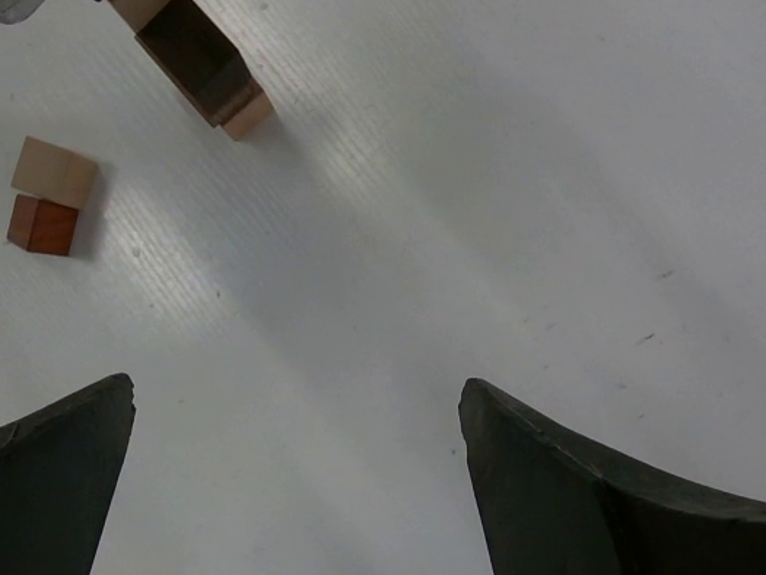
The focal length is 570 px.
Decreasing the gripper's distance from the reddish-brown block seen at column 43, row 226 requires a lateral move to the left.
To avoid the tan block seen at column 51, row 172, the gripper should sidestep right.
